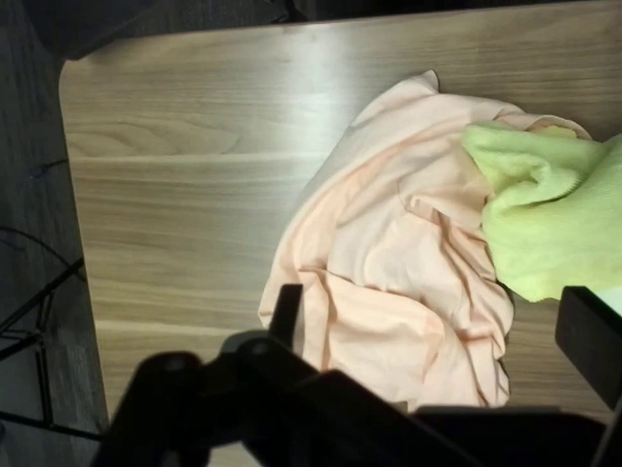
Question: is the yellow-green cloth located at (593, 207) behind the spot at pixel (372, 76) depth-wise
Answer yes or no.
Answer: No.

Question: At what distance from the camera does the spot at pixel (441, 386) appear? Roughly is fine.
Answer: Along the camera's viewing axis, the spot at pixel (441, 386) is 39 cm out.

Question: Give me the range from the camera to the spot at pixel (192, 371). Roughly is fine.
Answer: Judging by eye, the spot at pixel (192, 371) is 11 cm from the camera.

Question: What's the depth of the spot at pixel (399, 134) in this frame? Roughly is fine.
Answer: The estimated depth of the spot at pixel (399, 134) from the camera is 36 cm.

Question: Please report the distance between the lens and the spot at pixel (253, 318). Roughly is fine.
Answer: From the viewpoint of this photo, the spot at pixel (253, 318) is 47 cm away.

